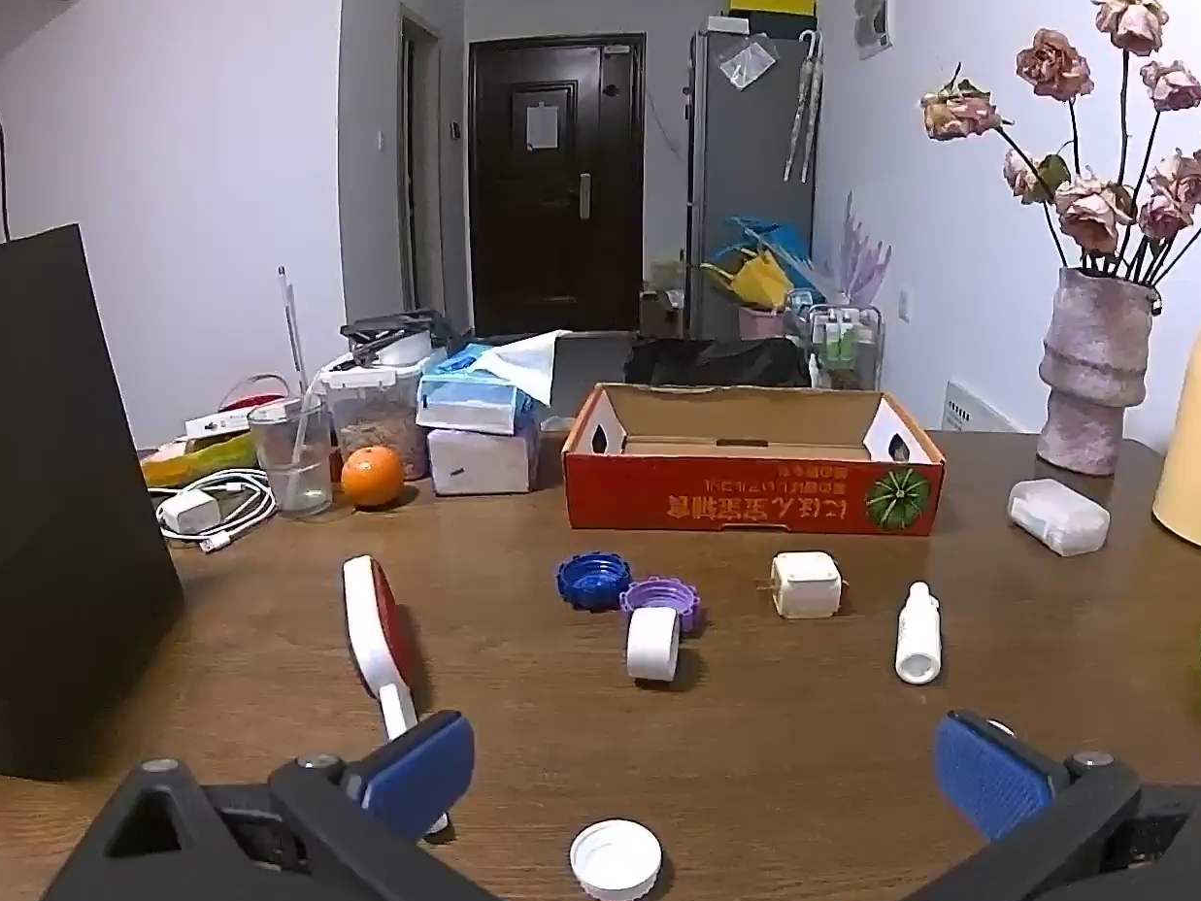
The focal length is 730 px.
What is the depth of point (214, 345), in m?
2.511
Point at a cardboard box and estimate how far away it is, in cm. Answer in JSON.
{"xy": [804, 462], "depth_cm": 60.7}
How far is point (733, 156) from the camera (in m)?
2.931
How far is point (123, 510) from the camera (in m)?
0.438
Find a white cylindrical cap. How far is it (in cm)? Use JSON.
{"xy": [615, 856], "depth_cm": 31.3}
